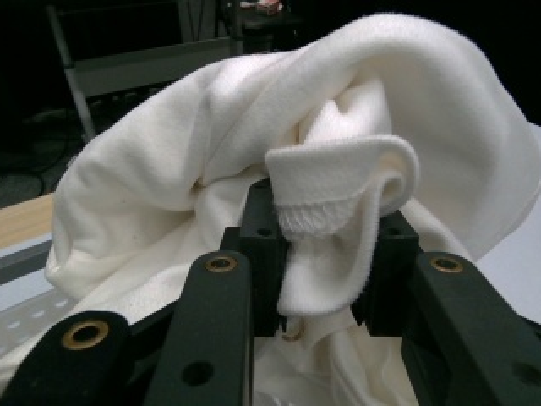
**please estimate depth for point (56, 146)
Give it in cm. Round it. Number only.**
177

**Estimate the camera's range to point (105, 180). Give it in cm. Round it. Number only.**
12

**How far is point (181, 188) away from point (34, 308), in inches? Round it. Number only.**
10

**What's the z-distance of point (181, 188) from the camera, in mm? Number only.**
115

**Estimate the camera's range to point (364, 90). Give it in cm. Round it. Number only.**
9

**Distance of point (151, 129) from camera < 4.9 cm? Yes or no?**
no

